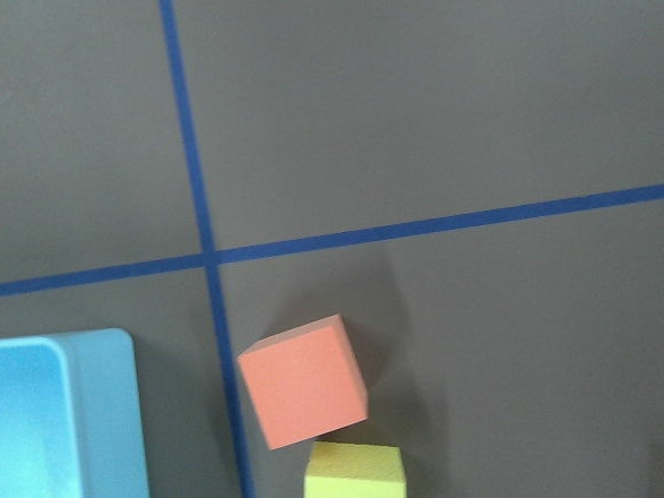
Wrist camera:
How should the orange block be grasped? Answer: It should be gripped gently by two opposite side faces, with care taken not to disturb the block beside it.
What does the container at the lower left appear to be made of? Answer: The container appears to be made of smooth plastic.
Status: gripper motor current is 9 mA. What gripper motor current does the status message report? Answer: The reported gripper motor current is 9 mA.
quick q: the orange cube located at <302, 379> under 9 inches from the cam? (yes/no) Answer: no
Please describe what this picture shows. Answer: The picture shows a salmon-orange block and a partly visible yellow block on a grey surface marked with crossing blue lines, with part of a light blue container at the lower left.
